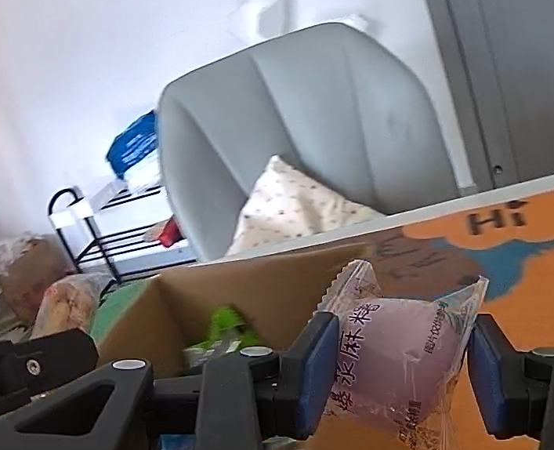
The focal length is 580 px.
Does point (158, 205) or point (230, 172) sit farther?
point (158, 205)

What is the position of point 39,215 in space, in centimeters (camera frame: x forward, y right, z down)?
(259.2, -112.2, -2.7)

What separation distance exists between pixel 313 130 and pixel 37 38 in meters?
1.693

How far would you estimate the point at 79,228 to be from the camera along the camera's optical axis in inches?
96.37

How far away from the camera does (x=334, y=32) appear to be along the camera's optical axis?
99.2 centimetres

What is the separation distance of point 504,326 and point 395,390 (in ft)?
0.890

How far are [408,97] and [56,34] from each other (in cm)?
172.8

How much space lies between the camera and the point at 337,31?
3.248 feet

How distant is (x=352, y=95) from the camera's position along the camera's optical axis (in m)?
0.980

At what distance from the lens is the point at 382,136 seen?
3.194 ft

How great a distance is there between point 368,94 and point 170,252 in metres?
1.546

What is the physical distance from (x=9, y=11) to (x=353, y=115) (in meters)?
1.859

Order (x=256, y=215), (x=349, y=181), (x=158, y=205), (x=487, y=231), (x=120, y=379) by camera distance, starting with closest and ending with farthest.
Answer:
(x=120, y=379)
(x=487, y=231)
(x=256, y=215)
(x=349, y=181)
(x=158, y=205)

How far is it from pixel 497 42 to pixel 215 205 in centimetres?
127.1

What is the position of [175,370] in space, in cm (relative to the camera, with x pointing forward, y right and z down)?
(37.6, -7.0, 9.5)

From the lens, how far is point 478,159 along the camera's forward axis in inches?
75.87

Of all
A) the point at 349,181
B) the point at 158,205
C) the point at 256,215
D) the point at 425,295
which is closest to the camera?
the point at 425,295

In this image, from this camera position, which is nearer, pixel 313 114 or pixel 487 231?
pixel 487 231

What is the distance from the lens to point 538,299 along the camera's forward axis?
37.3 centimetres

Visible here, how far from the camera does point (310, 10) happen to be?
6.059 ft

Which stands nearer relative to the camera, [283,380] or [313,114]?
[283,380]

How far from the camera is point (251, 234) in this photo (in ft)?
2.966

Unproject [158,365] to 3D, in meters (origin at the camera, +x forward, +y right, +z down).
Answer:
(0.362, -0.078, 0.089)
